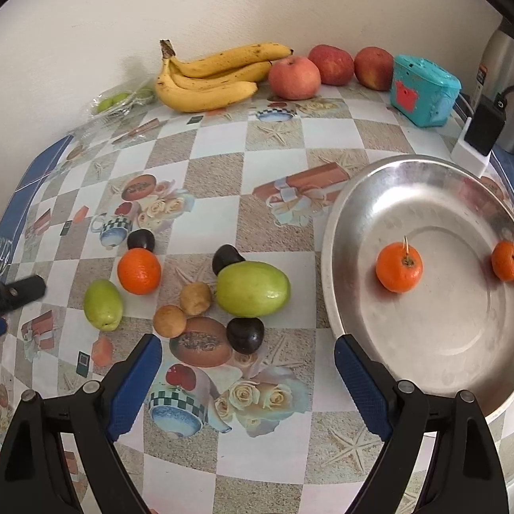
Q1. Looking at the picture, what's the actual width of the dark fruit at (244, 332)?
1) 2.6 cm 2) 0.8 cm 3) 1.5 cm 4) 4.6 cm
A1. 1

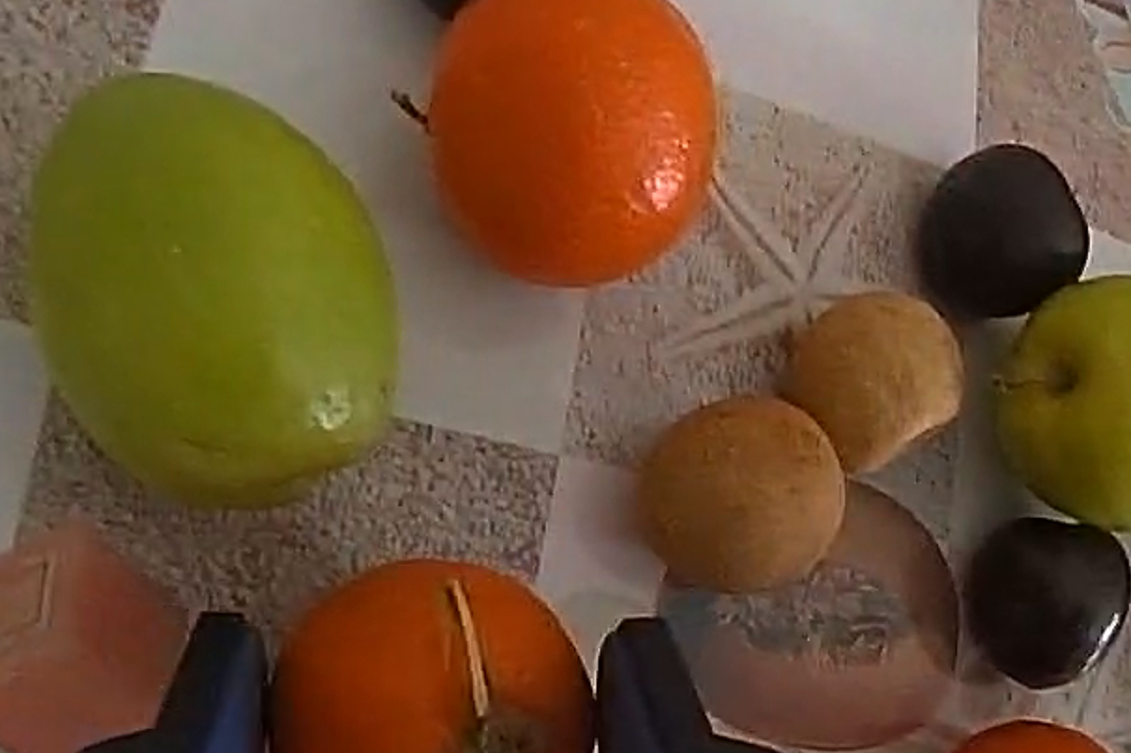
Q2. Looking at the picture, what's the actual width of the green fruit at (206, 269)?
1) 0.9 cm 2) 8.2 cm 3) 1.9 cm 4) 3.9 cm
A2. 4

